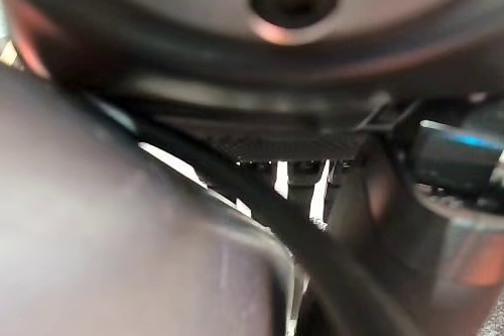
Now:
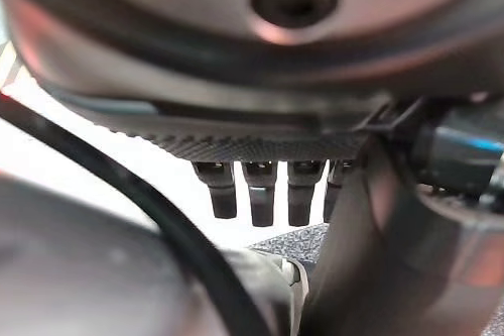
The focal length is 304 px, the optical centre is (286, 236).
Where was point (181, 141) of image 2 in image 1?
on the gripper
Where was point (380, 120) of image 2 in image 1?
on the gripper
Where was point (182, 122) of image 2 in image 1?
on the gripper
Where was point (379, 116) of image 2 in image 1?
on the gripper
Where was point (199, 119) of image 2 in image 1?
on the gripper
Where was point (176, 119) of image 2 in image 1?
on the gripper
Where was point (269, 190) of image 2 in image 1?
on the gripper
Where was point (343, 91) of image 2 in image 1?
on the gripper
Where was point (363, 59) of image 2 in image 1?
on the gripper
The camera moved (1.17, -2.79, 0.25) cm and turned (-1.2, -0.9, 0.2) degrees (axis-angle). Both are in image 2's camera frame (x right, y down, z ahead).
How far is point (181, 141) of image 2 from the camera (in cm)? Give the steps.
Match in image 1: it moves with the camera, so can't triangulate
Depth ≈ 7.5 cm
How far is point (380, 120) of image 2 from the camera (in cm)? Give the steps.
Match in image 1: it moves with the camera, so can't triangulate
Depth ≈ 6.2 cm
